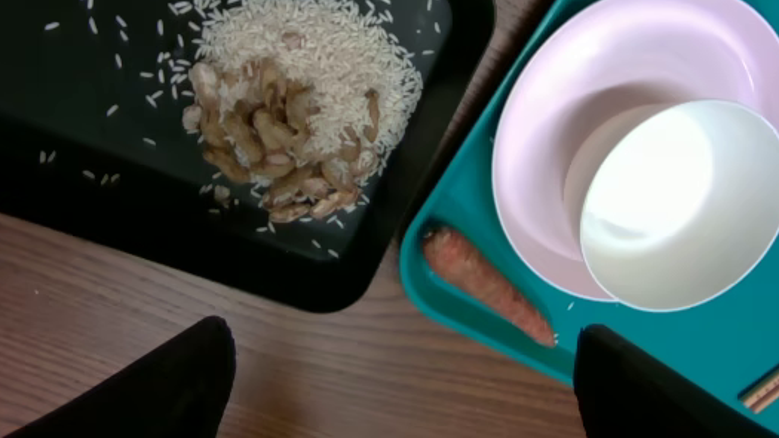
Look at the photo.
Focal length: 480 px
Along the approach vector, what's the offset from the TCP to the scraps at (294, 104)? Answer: Estimated 15.3 cm.
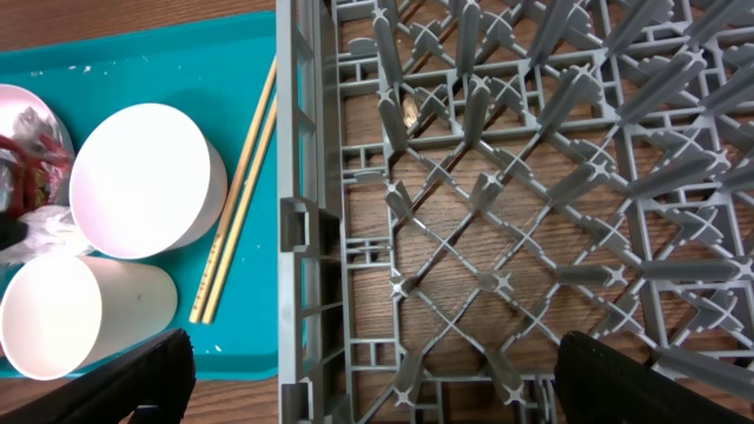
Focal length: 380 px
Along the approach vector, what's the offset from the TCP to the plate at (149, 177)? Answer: Estimated 22.3 cm.
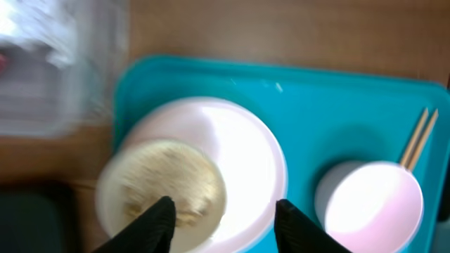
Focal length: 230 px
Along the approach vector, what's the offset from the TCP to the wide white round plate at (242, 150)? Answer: Estimated 15.0 cm.
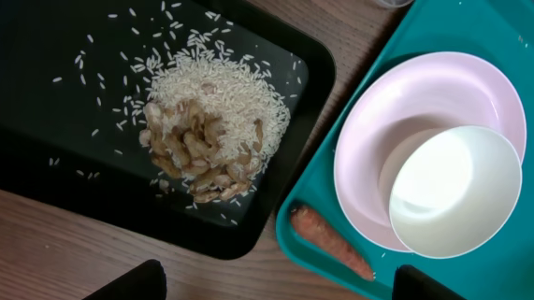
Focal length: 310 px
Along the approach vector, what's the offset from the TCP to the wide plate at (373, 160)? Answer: Estimated 18.5 cm.
